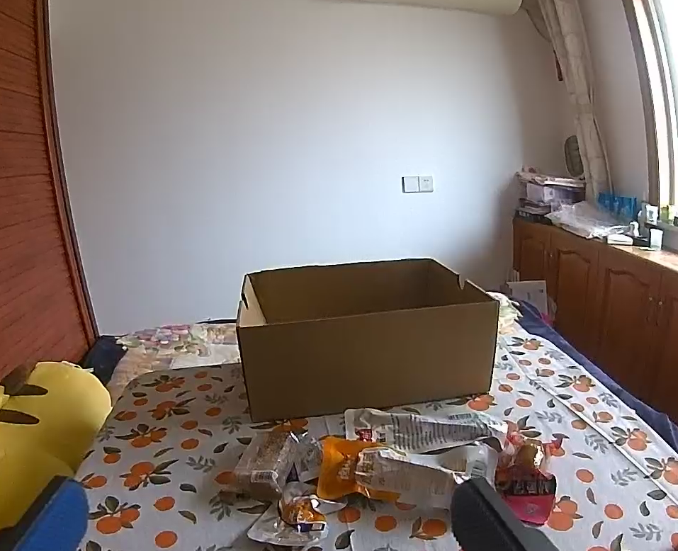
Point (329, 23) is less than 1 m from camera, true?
Nope
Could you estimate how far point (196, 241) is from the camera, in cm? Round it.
Around 218 cm
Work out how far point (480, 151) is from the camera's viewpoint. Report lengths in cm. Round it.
Around 230 cm
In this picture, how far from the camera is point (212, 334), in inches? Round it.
Around 56 in
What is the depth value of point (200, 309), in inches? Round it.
Around 89 in
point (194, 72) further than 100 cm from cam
Yep
